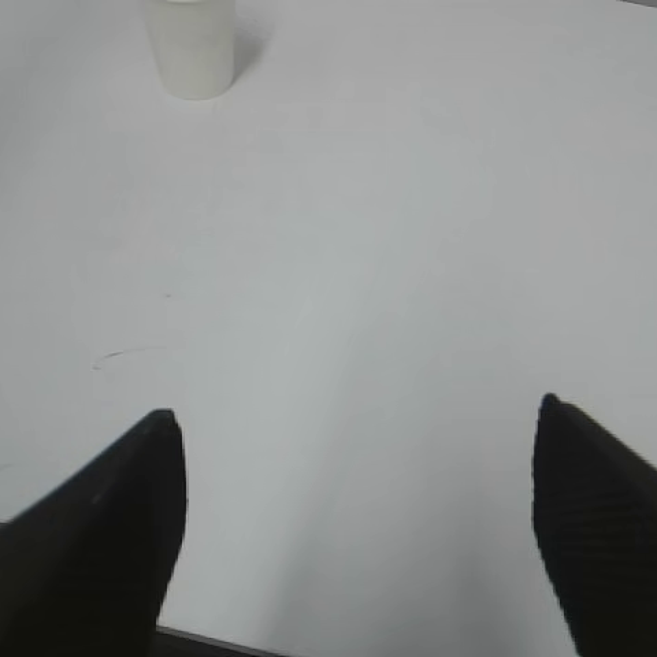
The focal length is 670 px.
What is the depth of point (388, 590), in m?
0.312
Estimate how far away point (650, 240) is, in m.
0.466
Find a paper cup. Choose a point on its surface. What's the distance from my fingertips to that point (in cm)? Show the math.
Where the fingertips would meet: pixel (360, 444), depth ≈ 12.1 cm
Paper cup: pixel (196, 48), depth ≈ 46.0 cm
Ahead = object depth - fingertip depth = 46.0 - 12.1 = 33.9 cm
Right of the fingertips ≈ -11.5 cm
Down from the fingertips ≈ -19.9 cm
Distance = √(ahead² + right² + down²) = √(33.9² + (-11.5)² + (-19.9)²) = 41.0 cm
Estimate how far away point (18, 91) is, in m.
0.489
